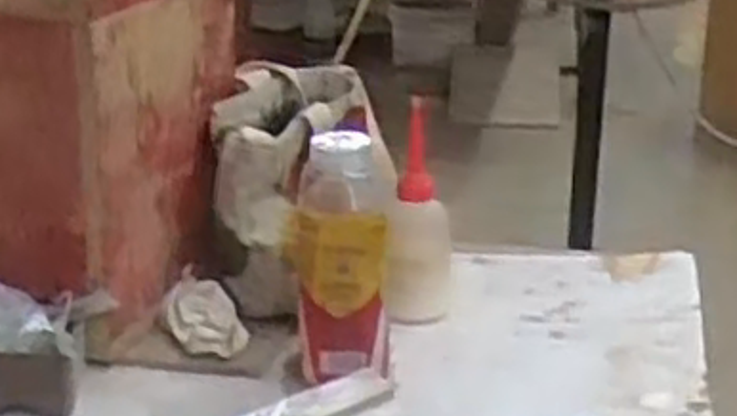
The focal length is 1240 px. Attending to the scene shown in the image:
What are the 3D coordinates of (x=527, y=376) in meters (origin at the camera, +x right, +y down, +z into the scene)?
(0.119, 0.127, 0.947)

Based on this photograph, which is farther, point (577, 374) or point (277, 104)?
point (277, 104)

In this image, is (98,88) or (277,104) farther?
(277,104)

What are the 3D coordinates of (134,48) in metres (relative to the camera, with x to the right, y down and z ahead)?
(-0.178, -0.121, 0.933)

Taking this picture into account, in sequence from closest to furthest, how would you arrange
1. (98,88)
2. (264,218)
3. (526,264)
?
(98,88)
(264,218)
(526,264)

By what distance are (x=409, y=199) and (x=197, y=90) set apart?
0.661ft

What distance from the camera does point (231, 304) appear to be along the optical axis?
3.285 ft

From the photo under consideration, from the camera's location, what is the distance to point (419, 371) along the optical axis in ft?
3.103

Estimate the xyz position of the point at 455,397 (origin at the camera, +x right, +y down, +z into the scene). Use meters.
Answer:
(0.062, 0.137, 0.908)

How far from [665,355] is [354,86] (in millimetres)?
336

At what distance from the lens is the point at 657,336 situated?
0.992 m

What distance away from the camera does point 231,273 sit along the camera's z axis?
1.021m

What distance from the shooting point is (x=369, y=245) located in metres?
0.892

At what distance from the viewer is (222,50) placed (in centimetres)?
107.7

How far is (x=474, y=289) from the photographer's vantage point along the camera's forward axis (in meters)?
1.105

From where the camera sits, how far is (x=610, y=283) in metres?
1.087

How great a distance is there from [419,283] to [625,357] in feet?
0.602

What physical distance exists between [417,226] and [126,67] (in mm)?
271

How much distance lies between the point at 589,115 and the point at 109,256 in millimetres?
1008

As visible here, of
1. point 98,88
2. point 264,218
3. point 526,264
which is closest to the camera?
point 98,88

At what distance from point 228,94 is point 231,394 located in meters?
0.286

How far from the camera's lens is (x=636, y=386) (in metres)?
0.928
